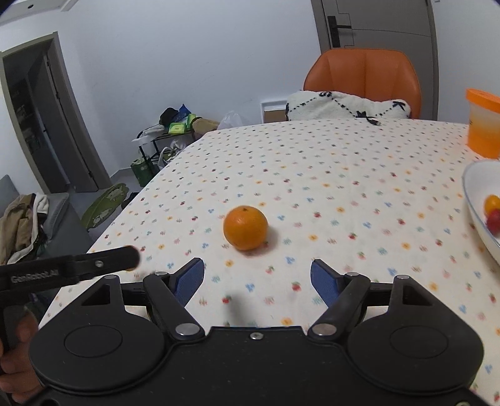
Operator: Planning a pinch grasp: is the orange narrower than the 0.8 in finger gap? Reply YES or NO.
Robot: NO
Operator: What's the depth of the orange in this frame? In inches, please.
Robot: 7.7 in
